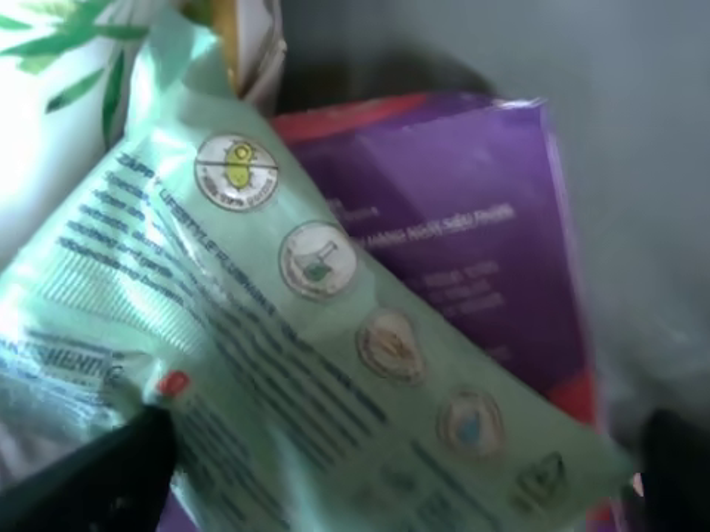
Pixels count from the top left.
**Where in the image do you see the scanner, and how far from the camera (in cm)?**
No scanner visible.

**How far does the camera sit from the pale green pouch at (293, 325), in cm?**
8.2 cm.

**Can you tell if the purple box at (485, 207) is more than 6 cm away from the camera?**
Yes.

